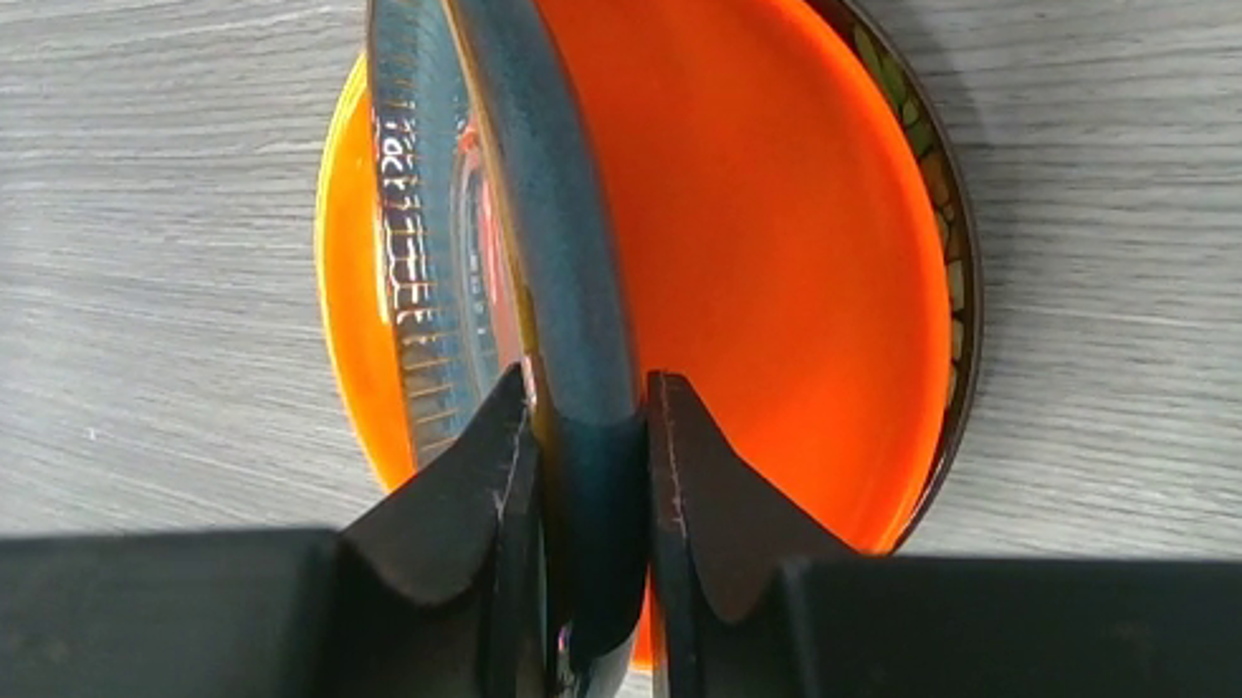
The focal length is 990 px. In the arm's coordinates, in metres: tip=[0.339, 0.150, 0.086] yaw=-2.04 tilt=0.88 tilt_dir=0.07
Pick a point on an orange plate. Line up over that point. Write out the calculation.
Orange plate: pixel (767, 201)
Where the gripper would land: (729, 342)
Gap right in the picture: about 0.007 m
Gap up in the picture: about 0.027 m
Picture right, in the arm's axes = (cos(yaw), sin(yaw)) = (cos(-2.04), sin(-2.04)) = (-0.452, -0.892)
Picture up, in the arm's axes = (-sin(yaw), cos(yaw)) = (0.892, -0.452)
Move = gap right * picture right + gap up * picture up = 0.007 * (-0.452, -0.892) + 0.027 * (0.892, -0.452) = (0.021, -0.018) m
Goal = tip + move = (0.339, 0.150) + (0.021, -0.018) = (0.360, 0.132) m
Length of the move = sqrt(0.021^2 + (-0.018)^2) = 0.028 m
Already lined up (within 0.02 m)? 0.028 >= 0.02, so no
